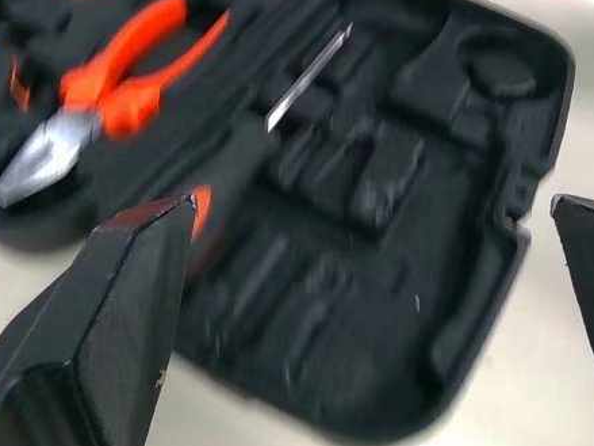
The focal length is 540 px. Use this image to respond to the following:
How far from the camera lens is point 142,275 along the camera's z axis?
79mm

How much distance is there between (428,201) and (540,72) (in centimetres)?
11.0

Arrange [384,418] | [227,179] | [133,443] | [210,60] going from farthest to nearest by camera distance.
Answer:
1. [210,60]
2. [227,179]
3. [384,418]
4. [133,443]

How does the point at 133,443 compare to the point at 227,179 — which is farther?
the point at 227,179

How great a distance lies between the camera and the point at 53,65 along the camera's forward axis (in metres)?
0.239

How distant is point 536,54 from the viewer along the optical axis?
27.8 cm

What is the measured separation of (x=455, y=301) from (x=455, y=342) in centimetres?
2.1

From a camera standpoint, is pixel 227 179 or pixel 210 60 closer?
pixel 227 179

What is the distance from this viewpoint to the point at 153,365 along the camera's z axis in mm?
84

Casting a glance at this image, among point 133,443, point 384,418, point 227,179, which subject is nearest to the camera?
point 133,443

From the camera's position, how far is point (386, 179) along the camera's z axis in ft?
0.723

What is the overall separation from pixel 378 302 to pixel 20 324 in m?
0.152

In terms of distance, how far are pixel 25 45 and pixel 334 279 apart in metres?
0.182

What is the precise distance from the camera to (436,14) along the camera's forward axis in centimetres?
29.5

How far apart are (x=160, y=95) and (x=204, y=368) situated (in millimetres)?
122

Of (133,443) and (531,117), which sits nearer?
(133,443)

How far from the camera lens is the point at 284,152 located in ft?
0.745

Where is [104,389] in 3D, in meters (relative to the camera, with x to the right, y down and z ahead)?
(-0.023, 0.020, 0.068)

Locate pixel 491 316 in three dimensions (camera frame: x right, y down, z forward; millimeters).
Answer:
(66, 32, 180)

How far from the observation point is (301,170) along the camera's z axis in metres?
0.226

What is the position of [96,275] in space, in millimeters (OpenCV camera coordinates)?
(-26, 7, 71)

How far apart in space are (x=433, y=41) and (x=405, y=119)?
0.055 m

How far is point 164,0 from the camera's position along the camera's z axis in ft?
0.863
